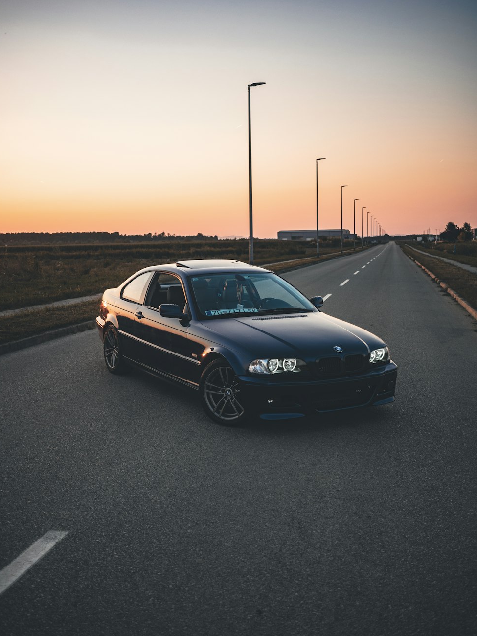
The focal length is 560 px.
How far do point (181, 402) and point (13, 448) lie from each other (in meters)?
1.86

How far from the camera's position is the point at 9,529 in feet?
10.5

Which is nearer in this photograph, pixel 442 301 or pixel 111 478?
pixel 111 478

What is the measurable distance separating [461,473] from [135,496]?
2290mm

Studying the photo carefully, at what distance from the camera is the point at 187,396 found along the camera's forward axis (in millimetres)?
6148

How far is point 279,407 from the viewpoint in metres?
4.76

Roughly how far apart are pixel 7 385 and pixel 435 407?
491 centimetres

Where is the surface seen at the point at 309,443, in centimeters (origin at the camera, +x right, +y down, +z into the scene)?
(59, 104, 462)

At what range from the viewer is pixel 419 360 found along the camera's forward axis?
7.84 meters

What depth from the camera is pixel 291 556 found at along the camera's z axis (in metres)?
2.91

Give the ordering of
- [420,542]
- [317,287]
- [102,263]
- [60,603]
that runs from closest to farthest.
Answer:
[60,603] → [420,542] → [317,287] → [102,263]

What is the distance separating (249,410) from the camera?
4820mm

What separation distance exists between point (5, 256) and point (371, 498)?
124 ft

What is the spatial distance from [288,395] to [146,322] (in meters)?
2.35

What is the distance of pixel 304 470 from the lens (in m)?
4.06

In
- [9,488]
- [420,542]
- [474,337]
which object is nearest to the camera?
[420,542]

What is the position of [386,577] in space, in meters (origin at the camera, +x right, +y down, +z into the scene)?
(0.72, 1.26, 2.71)

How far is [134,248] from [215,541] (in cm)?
7373

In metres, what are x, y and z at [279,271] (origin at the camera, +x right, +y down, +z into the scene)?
(1.96, -2.22, 26.93)

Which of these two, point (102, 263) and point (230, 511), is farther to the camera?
point (102, 263)

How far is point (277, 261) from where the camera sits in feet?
125

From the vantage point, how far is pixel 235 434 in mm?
4882

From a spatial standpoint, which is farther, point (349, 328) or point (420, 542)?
point (349, 328)
